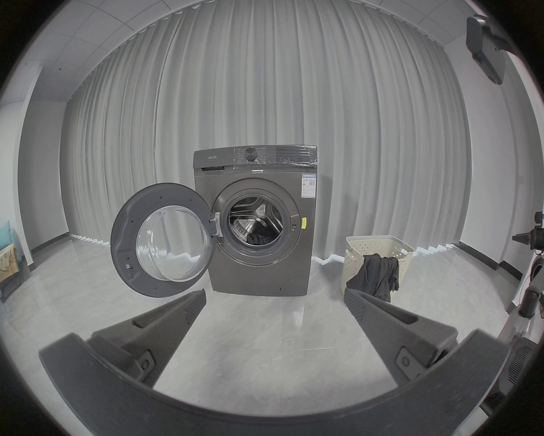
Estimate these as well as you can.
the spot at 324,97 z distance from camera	88.0 cm
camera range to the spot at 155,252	40.4 cm
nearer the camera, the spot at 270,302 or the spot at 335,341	the spot at 335,341
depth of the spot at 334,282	94.4 cm
